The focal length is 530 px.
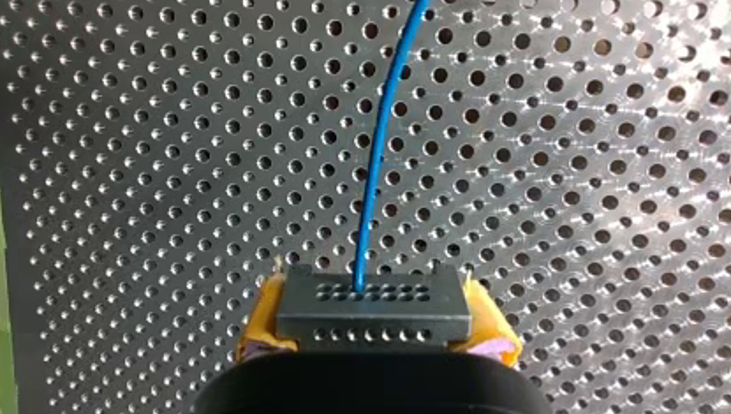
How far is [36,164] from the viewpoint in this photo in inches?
14.14

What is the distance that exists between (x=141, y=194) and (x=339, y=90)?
0.490 ft

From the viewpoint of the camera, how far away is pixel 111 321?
1.249 ft

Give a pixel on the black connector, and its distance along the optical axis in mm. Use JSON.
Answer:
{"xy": [374, 305], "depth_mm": 112}

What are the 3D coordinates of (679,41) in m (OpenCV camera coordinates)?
(0.155, -0.082, 0.266)

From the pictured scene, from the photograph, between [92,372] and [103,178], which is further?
[92,372]

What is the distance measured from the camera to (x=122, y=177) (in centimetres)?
34.9

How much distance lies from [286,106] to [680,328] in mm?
262

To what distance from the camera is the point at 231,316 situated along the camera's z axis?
1.182 feet

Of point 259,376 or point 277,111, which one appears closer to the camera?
point 259,376

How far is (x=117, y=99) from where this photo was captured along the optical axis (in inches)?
13.06

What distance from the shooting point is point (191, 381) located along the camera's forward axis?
382 mm

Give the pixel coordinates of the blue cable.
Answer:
(377, 161)

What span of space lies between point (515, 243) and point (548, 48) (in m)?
0.109

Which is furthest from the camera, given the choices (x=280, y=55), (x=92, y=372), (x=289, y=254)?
(x=92, y=372)

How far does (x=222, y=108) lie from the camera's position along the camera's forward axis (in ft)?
1.052

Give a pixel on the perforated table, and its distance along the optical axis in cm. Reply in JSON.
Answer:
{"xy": [120, 171], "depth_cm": 34.9}

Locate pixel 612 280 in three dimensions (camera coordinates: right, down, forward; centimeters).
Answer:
(14.2, 4.3, 30.5)

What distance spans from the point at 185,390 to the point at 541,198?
0.282 metres

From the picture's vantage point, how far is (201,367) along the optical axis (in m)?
0.377
